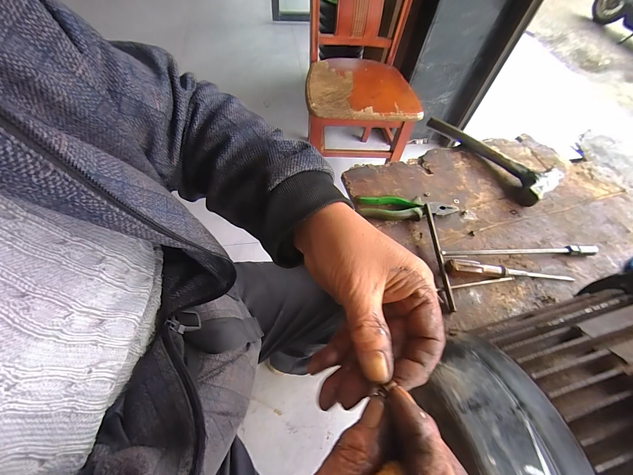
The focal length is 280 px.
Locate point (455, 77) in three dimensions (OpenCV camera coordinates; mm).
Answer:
(631, -728, 1262)

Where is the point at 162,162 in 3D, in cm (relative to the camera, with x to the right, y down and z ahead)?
(-15.3, -7.5, 27.5)

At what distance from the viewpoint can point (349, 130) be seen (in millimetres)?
1550

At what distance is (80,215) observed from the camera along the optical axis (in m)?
0.145

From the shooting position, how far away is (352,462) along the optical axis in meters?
0.146

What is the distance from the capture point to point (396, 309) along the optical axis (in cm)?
20.2

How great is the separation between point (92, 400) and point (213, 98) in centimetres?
27.8

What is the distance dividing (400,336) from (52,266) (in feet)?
0.758

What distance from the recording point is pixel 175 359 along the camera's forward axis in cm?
23.5

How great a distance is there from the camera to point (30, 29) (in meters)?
0.157

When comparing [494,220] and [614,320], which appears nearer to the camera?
[614,320]

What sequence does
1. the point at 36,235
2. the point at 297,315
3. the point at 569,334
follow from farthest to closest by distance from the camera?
the point at 297,315 > the point at 569,334 > the point at 36,235

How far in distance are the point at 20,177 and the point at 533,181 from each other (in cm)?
71.1

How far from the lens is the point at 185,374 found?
0.227 m

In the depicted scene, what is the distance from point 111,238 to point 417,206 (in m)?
0.473

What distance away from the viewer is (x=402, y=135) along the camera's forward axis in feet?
3.547

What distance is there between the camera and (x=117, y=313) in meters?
0.210

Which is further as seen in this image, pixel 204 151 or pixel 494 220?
pixel 494 220

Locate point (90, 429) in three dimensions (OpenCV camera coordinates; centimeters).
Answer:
(-14.7, 12.5, 18.1)

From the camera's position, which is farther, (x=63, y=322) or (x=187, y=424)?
(x=187, y=424)

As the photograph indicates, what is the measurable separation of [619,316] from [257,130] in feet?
1.299

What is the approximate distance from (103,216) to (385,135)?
1590 mm

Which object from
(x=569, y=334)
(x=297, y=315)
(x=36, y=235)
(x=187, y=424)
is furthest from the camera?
(x=297, y=315)
